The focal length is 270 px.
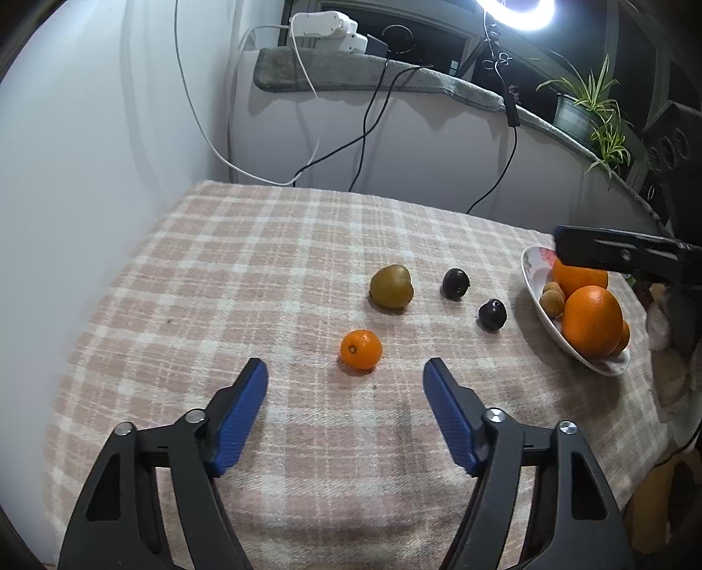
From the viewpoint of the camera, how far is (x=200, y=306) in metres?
0.174

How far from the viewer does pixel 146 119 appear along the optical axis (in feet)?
0.559

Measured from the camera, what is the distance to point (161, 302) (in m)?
0.170

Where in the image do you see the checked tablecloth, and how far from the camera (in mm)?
(263, 272), 209 mm

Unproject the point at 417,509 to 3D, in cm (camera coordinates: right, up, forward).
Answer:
(3.7, -11.2, 10.2)

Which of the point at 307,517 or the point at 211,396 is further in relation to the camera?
the point at 211,396

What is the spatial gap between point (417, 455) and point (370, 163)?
46.0 cm

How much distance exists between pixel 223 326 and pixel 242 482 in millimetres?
102

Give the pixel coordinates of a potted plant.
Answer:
(588, 109)

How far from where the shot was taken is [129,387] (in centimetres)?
11.8

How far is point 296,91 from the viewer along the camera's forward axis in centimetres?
35.0

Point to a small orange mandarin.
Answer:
(361,349)

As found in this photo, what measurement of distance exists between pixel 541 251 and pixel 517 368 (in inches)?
6.59

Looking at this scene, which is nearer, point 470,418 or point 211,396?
point 470,418

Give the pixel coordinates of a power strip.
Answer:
(329,31)

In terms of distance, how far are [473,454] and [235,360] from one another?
5.39 inches

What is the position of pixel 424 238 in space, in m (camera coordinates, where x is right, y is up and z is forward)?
(0.085, 0.057, 0.278)

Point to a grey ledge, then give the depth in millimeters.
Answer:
(351, 74), 326 millimeters

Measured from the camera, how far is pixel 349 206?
11.77 inches

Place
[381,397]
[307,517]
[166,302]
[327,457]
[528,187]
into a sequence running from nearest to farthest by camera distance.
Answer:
[307,517] → [327,457] → [381,397] → [166,302] → [528,187]

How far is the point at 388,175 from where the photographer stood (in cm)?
46.8

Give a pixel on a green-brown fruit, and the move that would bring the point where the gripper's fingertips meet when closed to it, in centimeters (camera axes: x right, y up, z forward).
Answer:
(390,286), offset (3.2, 3.8, 6.0)

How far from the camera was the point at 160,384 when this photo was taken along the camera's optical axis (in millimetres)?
127
